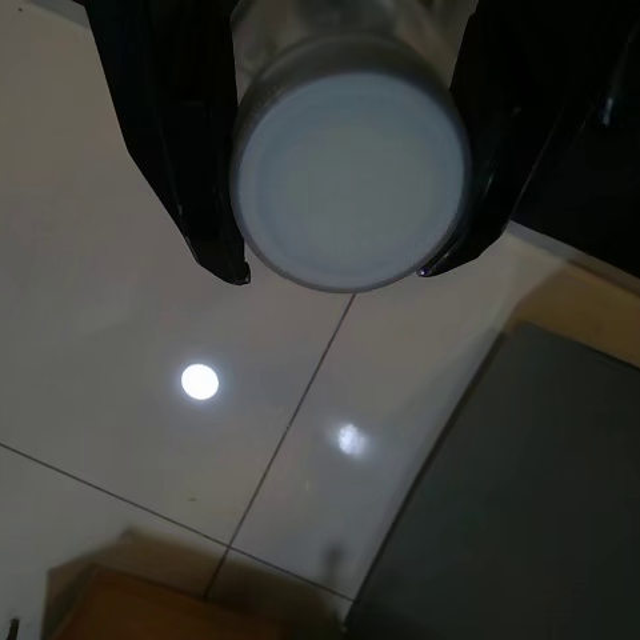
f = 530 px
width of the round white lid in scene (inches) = 1.3
